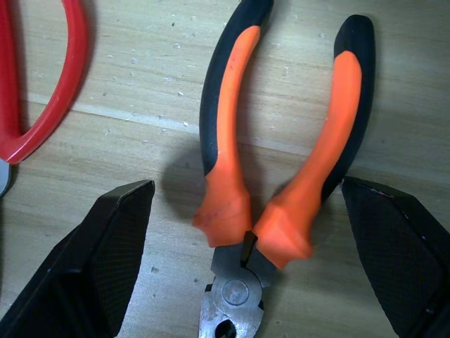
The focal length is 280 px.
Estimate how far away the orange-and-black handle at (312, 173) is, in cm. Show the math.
Actual size ≈ 8.8 cm
Edge pixels: (274, 263), (374, 31)
Size in pixels = √((374 - 274)² + (263 - 31)²) = 253 px
Depth = focal length × actual size / size in pixels = 280 × 8.8 / 253 = 9.7 cm
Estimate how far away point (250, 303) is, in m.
0.094
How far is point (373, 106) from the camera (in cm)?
10.4
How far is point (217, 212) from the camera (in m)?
0.094
